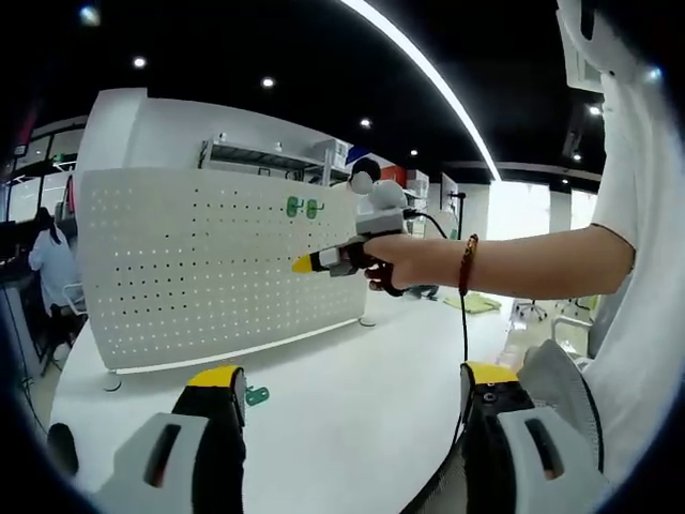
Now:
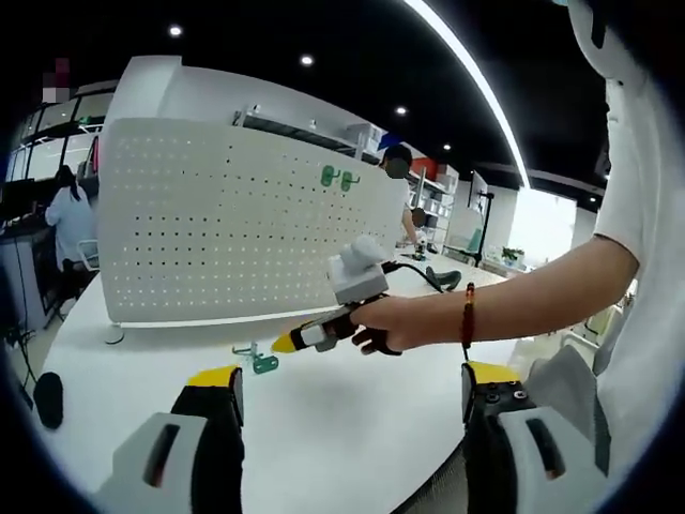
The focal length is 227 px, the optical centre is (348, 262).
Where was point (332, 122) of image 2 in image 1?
[298, 142]
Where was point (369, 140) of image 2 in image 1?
[336, 156]
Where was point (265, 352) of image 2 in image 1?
[256, 385]
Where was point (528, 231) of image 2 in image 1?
[504, 223]
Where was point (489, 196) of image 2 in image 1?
[461, 196]
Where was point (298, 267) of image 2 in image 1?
[275, 298]
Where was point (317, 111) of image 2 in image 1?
[282, 133]
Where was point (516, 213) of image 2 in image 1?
[490, 208]
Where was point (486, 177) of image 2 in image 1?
[455, 177]
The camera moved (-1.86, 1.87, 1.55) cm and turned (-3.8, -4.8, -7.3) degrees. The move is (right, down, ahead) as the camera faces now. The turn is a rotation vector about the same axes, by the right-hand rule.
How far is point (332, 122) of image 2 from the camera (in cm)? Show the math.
Match in image 1: (298, 142)
Lens distortion: too large to triangulate
Depth by eye ≈ 294.3 cm
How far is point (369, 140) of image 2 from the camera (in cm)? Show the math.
Match in image 1: (336, 156)
Lens distortion: too large to triangulate
Depth by eye ≈ 280.1 cm
